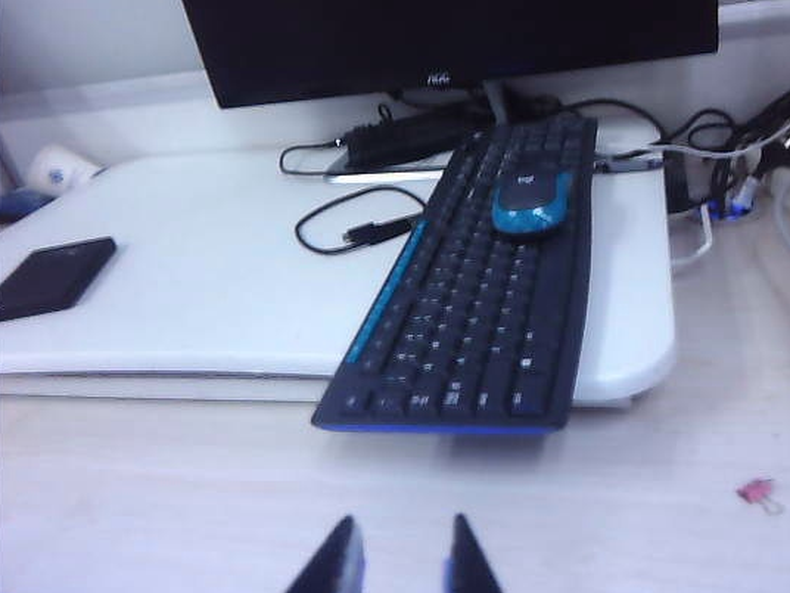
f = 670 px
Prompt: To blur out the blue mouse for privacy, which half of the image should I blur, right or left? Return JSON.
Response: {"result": "right"}

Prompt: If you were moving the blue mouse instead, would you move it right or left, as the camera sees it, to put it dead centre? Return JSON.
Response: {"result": "left"}

